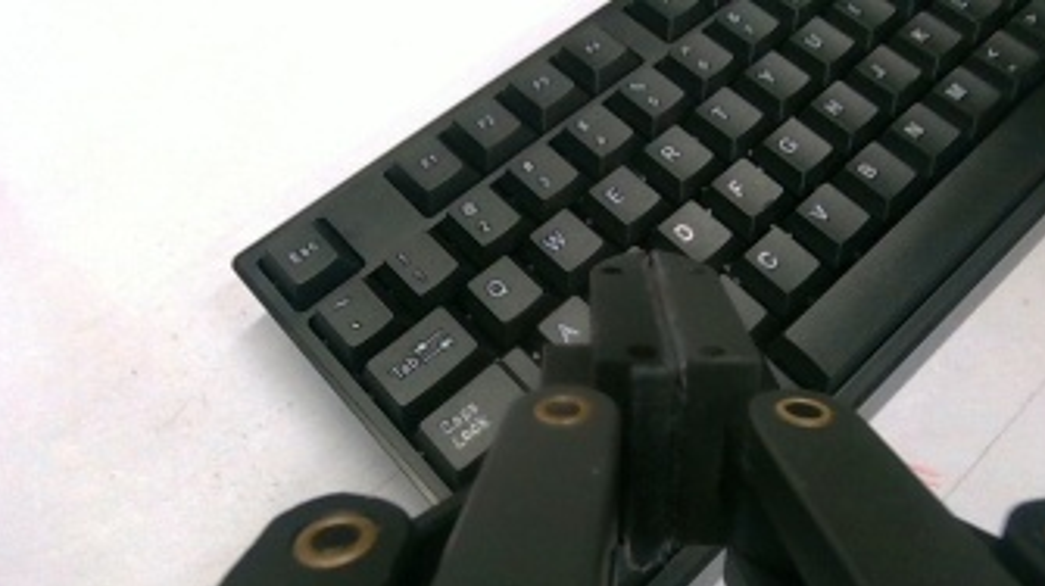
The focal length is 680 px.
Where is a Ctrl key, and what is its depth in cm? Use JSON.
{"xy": [460, 428], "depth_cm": 14.2}
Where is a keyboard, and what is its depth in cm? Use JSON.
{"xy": [825, 144], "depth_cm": 17.0}
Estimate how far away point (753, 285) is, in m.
0.159
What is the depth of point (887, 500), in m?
0.061
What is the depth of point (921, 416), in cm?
16.2
